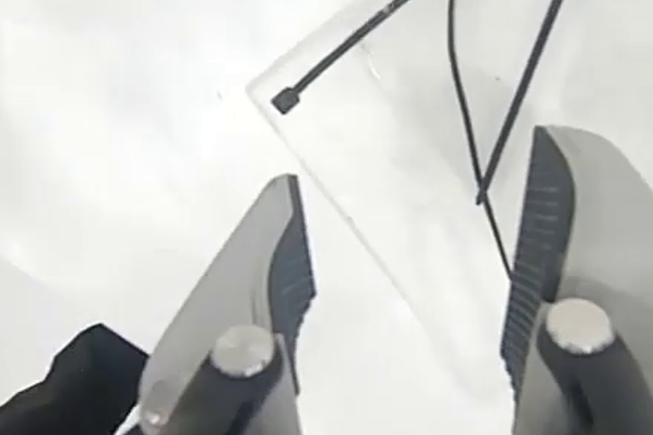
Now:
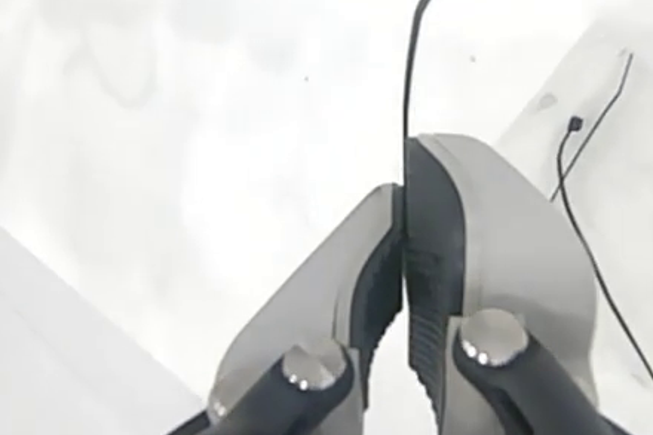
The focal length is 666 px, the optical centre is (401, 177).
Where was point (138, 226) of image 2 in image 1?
out of view
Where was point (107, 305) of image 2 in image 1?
out of view
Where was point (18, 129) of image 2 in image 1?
out of view
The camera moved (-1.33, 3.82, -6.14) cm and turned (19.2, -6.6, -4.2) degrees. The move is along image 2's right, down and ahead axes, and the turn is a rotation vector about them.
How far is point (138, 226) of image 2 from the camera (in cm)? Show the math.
Same point in image 1: out of view, so can't triangulate
Depth by eye ~ 35.4 cm
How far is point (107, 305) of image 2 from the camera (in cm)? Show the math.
Same point in image 1: out of view, so can't triangulate
Depth by eye ~ 38.5 cm
